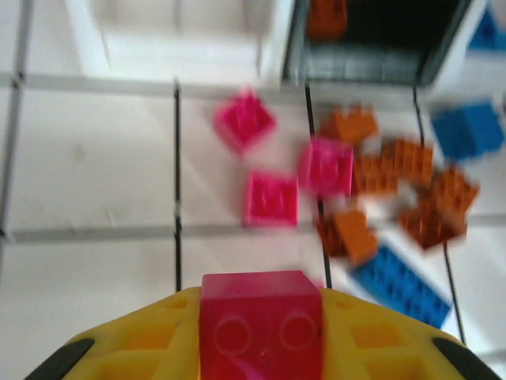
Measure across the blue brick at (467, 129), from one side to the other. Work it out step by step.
Actual size ≈ 3.9 cm
Opposite edges: (461, 108), (476, 156)
Size in the image = sqrt((476 - 461)^2 + (156 - 108)^2) = 50 px
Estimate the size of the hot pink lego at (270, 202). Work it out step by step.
Actual size ≈ 3.2 cm
Opposite edges: (270, 173), (270, 226)
Size in the image = 226 - 173 = 53 px
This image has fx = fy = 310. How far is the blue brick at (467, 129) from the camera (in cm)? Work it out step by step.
Depth = focal length * actual size / size in the image = 310 * 3.9 / 50 = 24.2 cm
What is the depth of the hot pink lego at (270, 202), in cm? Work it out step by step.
Depth = focal length * actual size / size in the image = 310 * 3.2 / 53 = 18.7 cm
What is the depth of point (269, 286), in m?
0.086
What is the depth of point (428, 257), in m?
0.234
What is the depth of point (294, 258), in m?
0.211
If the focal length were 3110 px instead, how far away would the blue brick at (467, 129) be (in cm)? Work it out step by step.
Depth = focal length * actual size / size in the image = 3110 * 3.9 / 50 = 242.6 cm
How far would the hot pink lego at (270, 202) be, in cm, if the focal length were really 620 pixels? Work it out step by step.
Depth = focal length * actual size / size in the image = 620 * 3.2 / 53 = 37.4 cm
